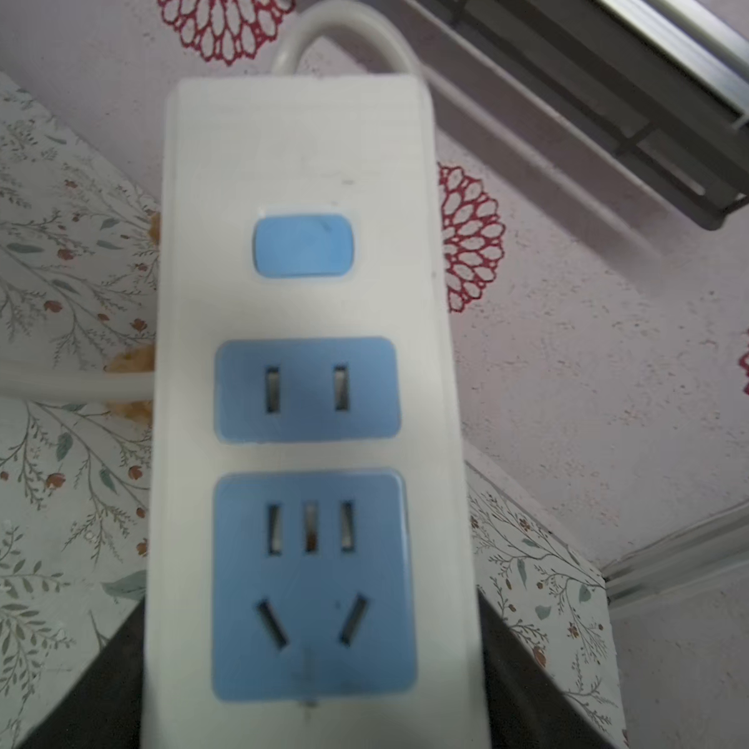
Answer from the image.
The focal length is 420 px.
longest side of the blue switch (cm)	2.1
the blue switch depth (cm)	8.7
the blue switch width across (cm)	1.2
the power strip camera range (cm)	7.8
